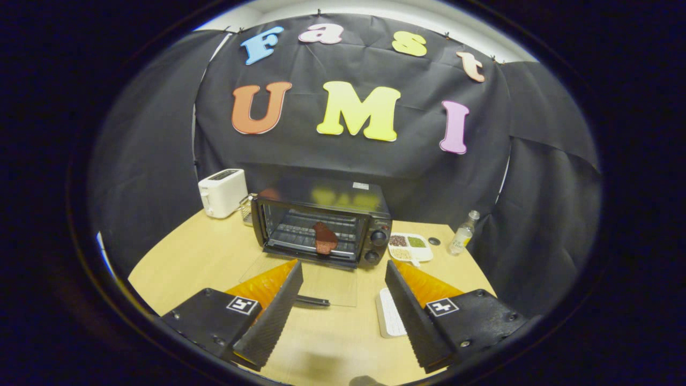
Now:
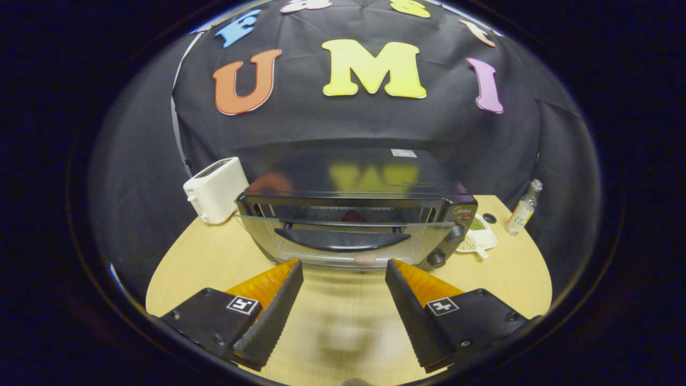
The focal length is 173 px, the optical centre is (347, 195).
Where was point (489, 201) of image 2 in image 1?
[439, 229]
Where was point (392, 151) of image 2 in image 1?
[353, 184]
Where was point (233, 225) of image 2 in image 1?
[232, 222]
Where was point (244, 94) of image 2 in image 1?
[256, 118]
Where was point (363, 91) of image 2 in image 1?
[346, 133]
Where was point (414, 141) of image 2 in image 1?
[379, 176]
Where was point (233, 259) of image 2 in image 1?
[230, 243]
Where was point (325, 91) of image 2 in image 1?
[318, 129]
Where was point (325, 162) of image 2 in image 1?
[310, 186]
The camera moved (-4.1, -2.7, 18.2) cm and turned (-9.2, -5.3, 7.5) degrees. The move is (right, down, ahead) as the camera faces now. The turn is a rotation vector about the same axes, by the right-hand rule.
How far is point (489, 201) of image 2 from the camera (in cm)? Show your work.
Match in image 1: (439, 229)
Lens distortion: too large to triangulate
Depth by eye ≈ 48.4 cm
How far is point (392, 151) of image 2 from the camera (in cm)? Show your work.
Match in image 1: (353, 184)
Lens distortion: too large to triangulate
Depth by eye ≈ 36.7 cm
